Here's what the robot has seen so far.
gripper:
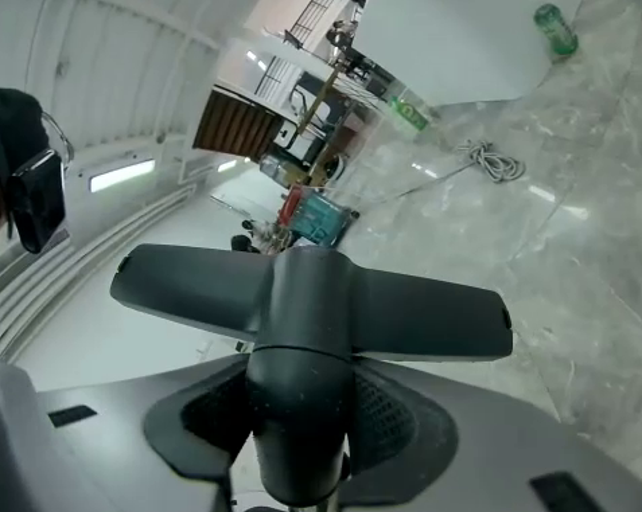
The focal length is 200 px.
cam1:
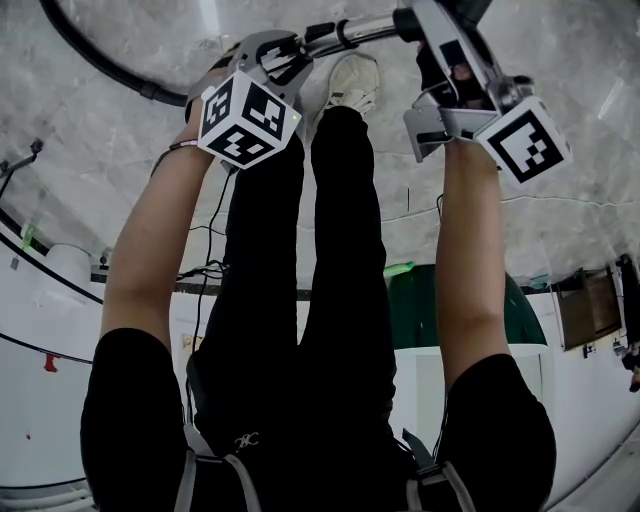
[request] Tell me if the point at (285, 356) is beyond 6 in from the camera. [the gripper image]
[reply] No
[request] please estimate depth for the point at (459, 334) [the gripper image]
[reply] I'd say 4.2 in.
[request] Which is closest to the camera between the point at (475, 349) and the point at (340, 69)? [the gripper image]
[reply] Going with the point at (475, 349).
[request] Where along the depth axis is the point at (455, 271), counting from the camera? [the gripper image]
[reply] Depth: 18.3 in.
